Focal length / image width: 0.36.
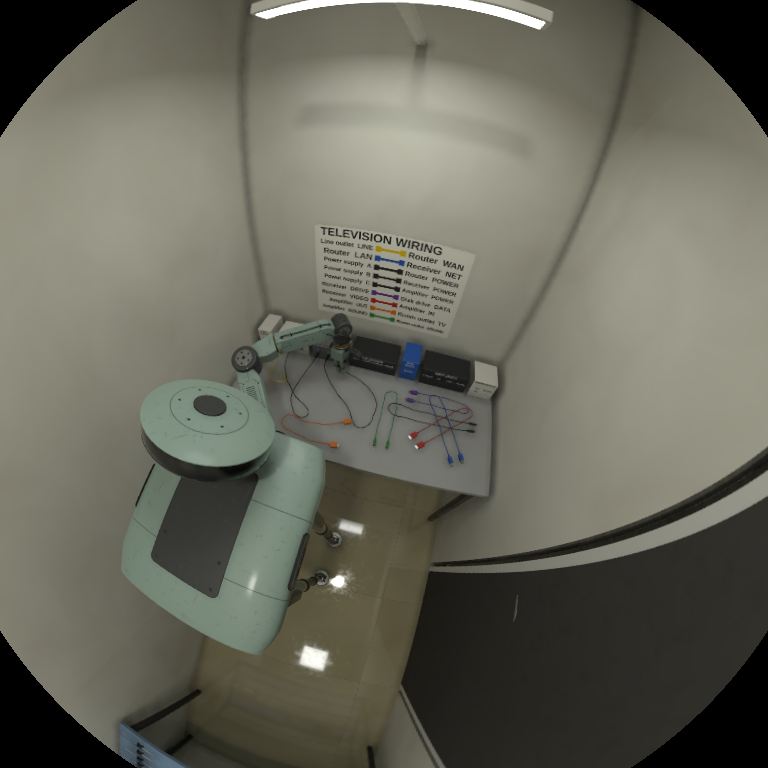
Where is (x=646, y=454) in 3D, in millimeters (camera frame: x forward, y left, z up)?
(314, -460, -124)

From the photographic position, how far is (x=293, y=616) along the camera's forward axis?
1.122 m

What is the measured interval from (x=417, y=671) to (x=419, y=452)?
3.890 feet

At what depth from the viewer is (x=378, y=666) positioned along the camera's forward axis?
976mm

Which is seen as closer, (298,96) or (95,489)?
(95,489)

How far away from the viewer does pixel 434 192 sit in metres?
0.721

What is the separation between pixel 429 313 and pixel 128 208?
3.668 ft

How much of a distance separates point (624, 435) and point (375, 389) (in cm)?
95.5

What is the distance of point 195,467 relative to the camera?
299 millimetres

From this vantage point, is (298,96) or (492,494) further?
(492,494)

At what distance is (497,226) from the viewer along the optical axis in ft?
2.478

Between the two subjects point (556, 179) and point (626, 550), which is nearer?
point (626, 550)

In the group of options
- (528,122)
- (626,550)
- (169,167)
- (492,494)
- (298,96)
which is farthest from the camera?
(492,494)

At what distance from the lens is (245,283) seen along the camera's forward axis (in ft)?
3.393

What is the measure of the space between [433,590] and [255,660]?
1167 millimetres

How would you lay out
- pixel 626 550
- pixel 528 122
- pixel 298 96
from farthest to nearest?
1. pixel 298 96
2. pixel 528 122
3. pixel 626 550

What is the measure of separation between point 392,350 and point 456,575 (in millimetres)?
1063

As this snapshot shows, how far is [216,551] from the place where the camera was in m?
0.361

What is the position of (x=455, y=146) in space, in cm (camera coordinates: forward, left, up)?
(58.3, -21.2, 70.6)

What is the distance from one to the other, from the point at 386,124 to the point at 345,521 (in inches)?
74.91

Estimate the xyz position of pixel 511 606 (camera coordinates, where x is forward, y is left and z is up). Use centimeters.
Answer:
(52.6, -35.2, -61.4)

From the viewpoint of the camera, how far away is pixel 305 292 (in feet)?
3.808

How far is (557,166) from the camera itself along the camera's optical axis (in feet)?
1.732
